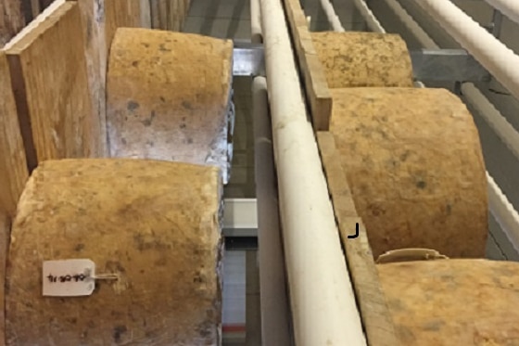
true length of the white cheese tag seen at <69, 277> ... 5.8 cm
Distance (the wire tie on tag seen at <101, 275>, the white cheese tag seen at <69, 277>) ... 3.6 cm
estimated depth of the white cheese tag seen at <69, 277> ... 103.3 cm
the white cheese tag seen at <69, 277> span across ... 4.1 cm
